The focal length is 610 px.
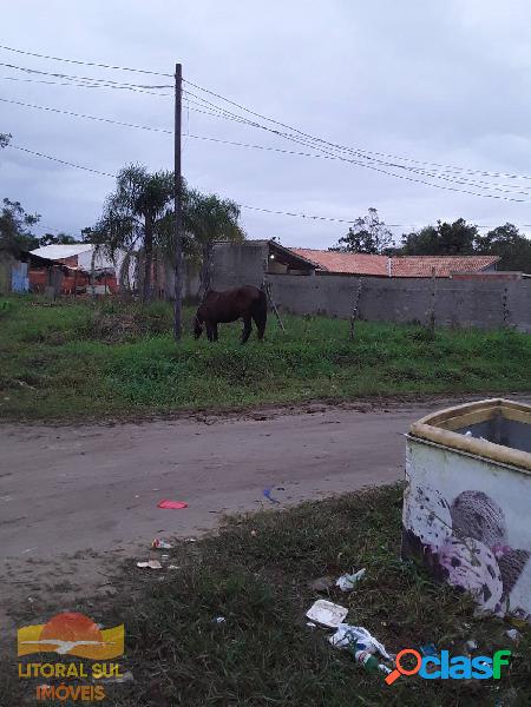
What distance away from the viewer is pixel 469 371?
13703 millimetres

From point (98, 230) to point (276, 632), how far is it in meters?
17.2

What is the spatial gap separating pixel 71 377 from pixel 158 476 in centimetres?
534

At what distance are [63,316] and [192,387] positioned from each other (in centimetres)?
831

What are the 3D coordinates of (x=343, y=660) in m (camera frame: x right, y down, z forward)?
(0.40, 1.57, 3.11)

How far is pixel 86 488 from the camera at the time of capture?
589 centimetres

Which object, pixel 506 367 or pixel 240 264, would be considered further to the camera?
pixel 240 264

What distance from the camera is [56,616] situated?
3408 millimetres

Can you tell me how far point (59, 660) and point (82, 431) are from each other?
18.4 ft

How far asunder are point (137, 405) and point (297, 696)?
24.4 ft

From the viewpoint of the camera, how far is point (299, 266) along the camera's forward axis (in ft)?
101

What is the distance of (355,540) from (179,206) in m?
11.7

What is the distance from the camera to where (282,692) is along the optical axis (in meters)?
2.79

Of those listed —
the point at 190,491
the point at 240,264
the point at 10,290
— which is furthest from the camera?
the point at 10,290

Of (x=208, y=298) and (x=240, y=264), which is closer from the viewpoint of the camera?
(x=208, y=298)

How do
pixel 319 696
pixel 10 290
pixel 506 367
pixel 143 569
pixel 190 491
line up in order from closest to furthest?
pixel 319 696
pixel 143 569
pixel 190 491
pixel 506 367
pixel 10 290

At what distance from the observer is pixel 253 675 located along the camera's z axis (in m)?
2.88

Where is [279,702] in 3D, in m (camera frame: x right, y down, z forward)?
(0.06, 1.57, 2.74)

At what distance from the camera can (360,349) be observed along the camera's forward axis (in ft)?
46.2

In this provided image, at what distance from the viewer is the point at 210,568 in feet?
12.7

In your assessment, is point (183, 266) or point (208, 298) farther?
point (183, 266)

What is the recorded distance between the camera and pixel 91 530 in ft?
15.8

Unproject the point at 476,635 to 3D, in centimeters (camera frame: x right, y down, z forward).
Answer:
(115, 154, 332)
